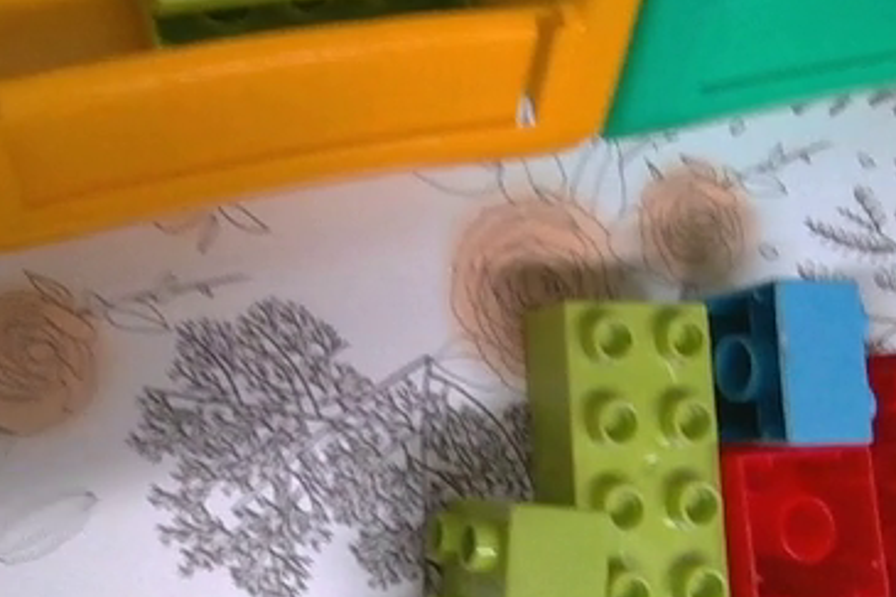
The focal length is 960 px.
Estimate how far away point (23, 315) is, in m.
0.179
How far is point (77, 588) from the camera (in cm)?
17.5
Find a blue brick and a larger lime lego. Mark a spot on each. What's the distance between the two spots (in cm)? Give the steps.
Blue brick: at (791, 377), depth: about 18.0 cm
Larger lime lego: at (622, 394), depth: about 18.5 cm
Offset in the image plane: about 3.1 cm
Depth offset = 18.5 - 18.0 = 0.5 cm
Distance = sqrt(offset in the image plane^2 + depth offset^2) = sqrt(3.1^2 + 0.5^2) = 3.1 cm
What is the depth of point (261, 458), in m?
0.186
